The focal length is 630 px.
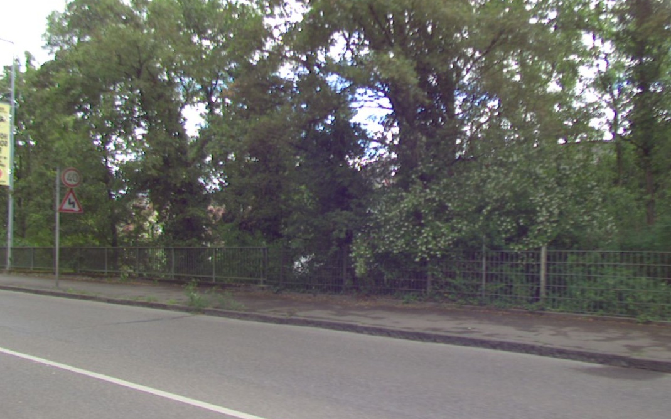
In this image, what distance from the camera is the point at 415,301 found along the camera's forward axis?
501 inches

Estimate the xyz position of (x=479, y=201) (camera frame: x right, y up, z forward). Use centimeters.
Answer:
(289, 16, 1247)

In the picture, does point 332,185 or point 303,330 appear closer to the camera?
point 303,330

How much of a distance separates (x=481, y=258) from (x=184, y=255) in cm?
1232

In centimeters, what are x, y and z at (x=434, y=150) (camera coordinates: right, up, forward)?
(235, 135, 1475)

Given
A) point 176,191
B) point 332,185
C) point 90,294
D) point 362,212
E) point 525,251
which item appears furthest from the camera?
point 176,191

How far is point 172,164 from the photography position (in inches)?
840

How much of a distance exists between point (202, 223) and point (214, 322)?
448 inches

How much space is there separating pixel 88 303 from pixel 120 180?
5.26 metres

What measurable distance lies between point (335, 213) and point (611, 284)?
21.6 feet

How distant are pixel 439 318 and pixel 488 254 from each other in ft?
5.94

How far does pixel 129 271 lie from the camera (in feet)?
70.6

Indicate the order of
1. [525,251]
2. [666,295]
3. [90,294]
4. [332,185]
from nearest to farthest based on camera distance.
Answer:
[666,295], [525,251], [332,185], [90,294]

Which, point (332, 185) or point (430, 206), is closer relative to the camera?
point (430, 206)

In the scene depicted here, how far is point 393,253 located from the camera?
1294 centimetres

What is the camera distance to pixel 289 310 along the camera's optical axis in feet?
41.0

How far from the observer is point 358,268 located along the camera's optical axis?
13.3m

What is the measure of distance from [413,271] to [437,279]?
2.36ft

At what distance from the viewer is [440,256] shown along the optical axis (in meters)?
12.3

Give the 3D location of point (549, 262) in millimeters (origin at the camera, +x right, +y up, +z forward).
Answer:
(3775, -905, 10912)

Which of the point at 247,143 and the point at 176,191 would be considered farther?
the point at 176,191

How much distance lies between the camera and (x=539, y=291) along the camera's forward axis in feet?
38.7

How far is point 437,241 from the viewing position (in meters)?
12.6
